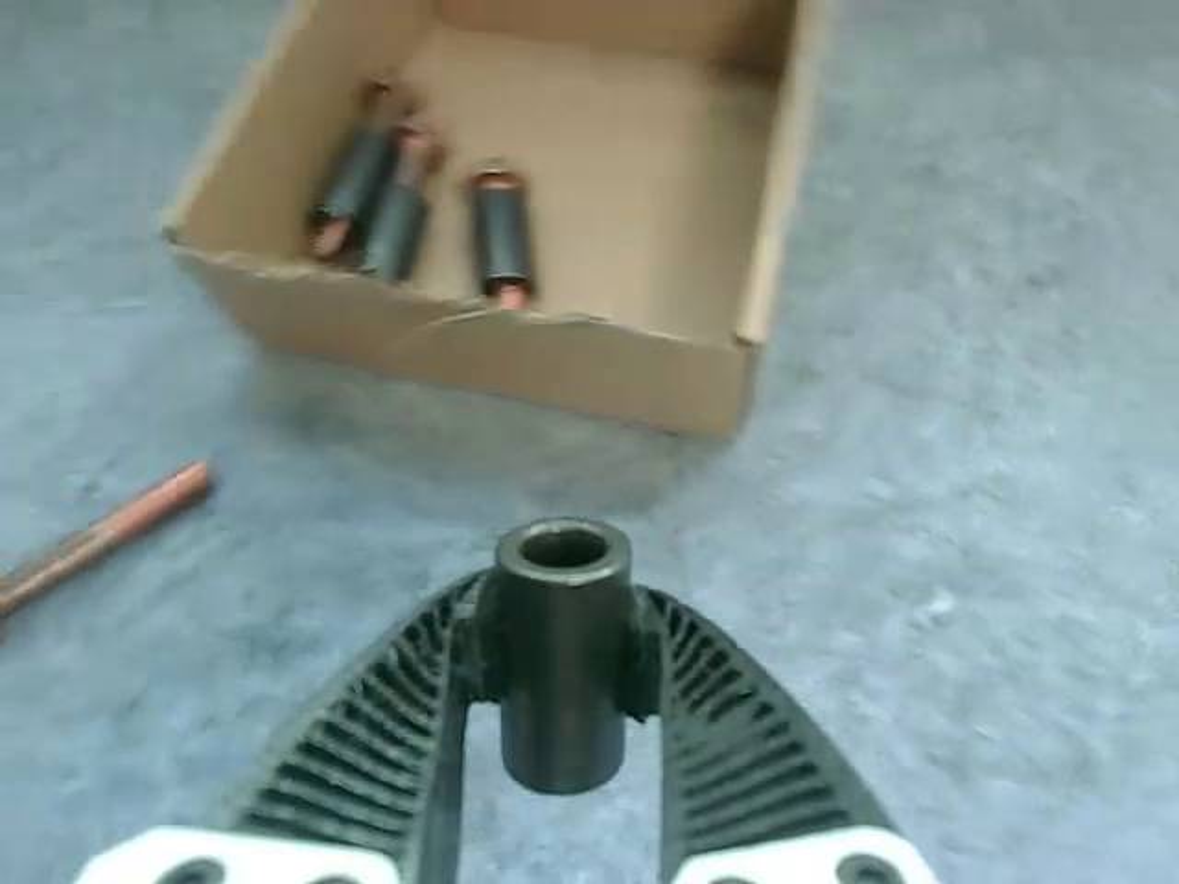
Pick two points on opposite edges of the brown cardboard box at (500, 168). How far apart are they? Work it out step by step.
True size ≈ 15.6 cm
Opposite edges: (224, 115), (785, 223)
Size in the image = √((785 − 224)² + (223 − 115)²) = 571 px
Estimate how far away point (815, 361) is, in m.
0.250
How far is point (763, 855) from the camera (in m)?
0.075
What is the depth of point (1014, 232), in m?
0.270
